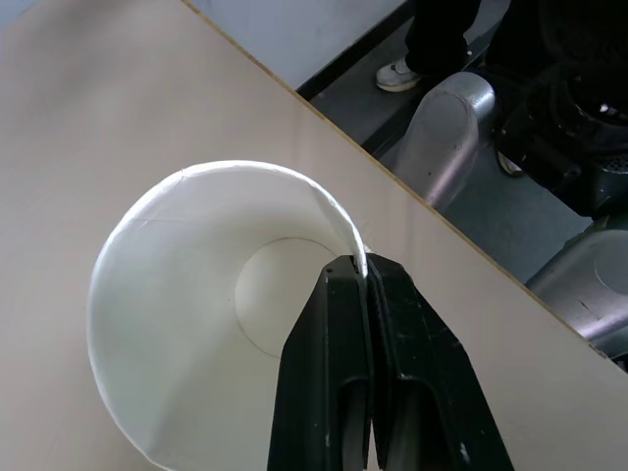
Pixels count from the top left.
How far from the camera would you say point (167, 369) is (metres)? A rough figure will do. about 0.11 metres
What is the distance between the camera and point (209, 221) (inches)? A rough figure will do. about 5 inches
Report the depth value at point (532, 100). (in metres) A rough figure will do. about 0.36 metres
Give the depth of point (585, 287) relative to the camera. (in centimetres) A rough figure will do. about 38 centimetres
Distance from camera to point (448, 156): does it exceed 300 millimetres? yes
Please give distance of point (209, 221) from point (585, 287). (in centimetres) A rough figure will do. about 40 centimetres
